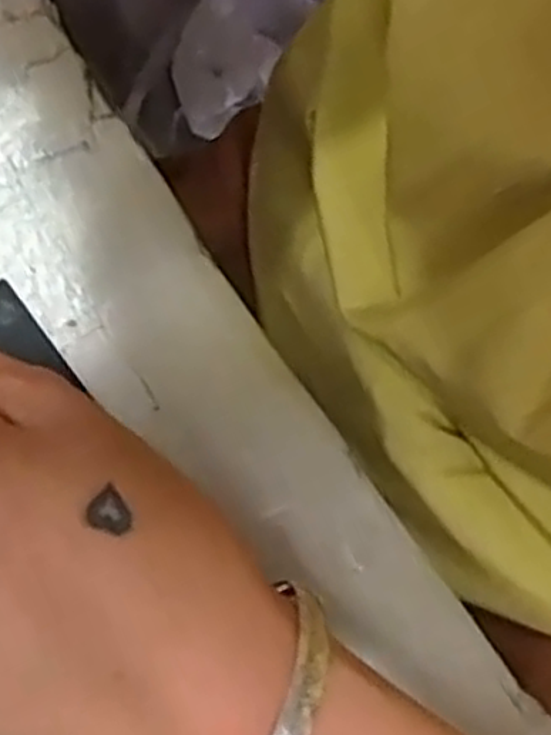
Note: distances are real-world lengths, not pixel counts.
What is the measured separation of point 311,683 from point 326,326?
0.208 meters

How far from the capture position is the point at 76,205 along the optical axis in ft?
0.959

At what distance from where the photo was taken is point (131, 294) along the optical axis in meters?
0.286

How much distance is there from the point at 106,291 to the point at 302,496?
83 mm

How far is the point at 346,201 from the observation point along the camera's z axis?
0.319m

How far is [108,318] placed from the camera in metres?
0.282

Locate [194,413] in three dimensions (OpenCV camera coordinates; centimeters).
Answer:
(-2.4, 1.4, 27.7)

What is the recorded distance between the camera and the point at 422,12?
0.210 m

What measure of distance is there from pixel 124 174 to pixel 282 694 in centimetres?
18.8

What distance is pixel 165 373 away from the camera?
11.01 inches

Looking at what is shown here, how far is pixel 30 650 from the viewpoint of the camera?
142 millimetres

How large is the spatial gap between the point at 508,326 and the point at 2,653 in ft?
0.447

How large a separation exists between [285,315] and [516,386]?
0.152 metres

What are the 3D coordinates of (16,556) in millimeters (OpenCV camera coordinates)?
(-39, 28, 139)

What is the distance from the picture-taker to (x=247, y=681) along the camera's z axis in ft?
0.520

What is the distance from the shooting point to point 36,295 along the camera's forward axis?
28.3cm

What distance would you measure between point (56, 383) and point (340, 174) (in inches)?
6.94

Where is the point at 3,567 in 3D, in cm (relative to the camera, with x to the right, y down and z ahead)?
(-4.1, 3.0, 13.8)
